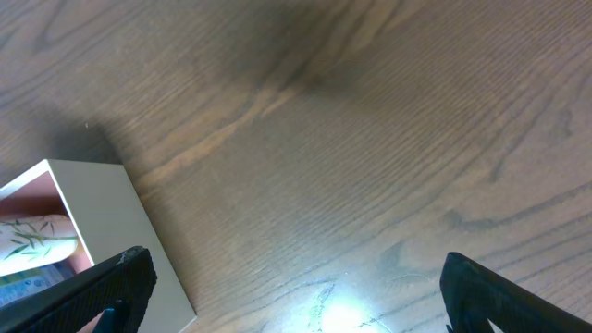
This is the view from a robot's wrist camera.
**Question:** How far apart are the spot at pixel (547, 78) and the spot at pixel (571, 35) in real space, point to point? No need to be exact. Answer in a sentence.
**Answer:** The 3D distance between the spot at pixel (547, 78) and the spot at pixel (571, 35) comes to 4 cm.

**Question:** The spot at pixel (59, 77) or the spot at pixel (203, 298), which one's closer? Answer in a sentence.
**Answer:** The spot at pixel (203, 298) and the spot at pixel (59, 77) differ in depth, and the closer of them is the spot at pixel (203, 298).

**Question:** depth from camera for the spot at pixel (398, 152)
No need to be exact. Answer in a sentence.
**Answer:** The range from the camera to the spot at pixel (398, 152) is 29 cm.

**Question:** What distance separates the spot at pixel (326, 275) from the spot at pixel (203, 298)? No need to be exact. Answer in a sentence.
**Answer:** The actual distance between the spot at pixel (326, 275) and the spot at pixel (203, 298) is close to 13 cm.

